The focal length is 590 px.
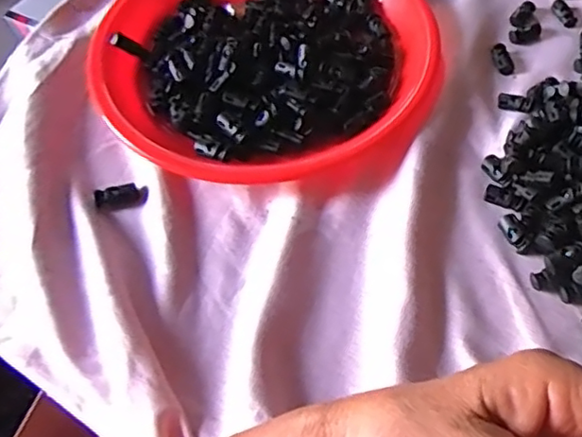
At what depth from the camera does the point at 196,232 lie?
0.409m

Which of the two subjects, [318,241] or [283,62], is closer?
[318,241]

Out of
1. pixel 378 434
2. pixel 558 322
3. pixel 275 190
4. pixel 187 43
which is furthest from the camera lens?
pixel 187 43

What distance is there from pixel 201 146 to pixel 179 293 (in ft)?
0.345

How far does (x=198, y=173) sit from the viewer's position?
425 mm

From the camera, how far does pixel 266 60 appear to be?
0.451m

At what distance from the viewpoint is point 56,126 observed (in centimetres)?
45.9

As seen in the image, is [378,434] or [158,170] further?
[158,170]

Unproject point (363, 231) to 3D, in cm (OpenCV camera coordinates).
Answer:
(4.9, 0.8, 39.4)

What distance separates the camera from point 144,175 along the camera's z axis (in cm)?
43.6

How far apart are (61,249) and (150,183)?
69mm

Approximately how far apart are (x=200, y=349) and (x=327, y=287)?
0.272 feet

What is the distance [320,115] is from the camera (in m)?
0.422

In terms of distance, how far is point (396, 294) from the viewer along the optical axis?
35.7 cm

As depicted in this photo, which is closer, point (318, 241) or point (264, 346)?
point (264, 346)

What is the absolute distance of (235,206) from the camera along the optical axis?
415mm

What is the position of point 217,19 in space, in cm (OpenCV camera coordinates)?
(-5.6, -15.8, 48.2)

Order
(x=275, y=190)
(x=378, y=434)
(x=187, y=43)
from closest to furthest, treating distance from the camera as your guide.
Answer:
1. (x=378, y=434)
2. (x=275, y=190)
3. (x=187, y=43)

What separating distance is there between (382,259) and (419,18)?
0.694ft

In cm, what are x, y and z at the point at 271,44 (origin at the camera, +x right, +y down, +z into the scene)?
(-1.3, -13.3, 45.8)

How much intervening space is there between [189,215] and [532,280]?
231mm

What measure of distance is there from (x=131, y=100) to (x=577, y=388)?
0.375 metres

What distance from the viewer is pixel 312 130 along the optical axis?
0.421 m
